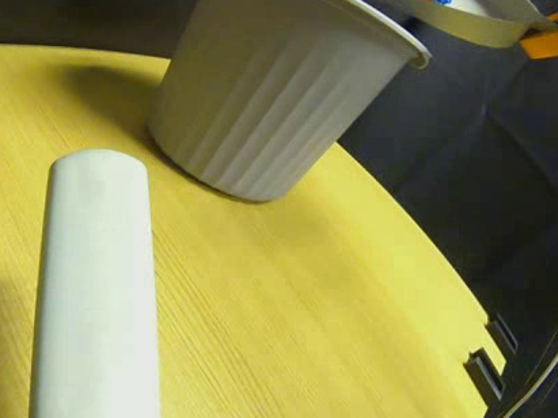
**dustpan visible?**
no

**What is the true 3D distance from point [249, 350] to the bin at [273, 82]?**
0.247 m

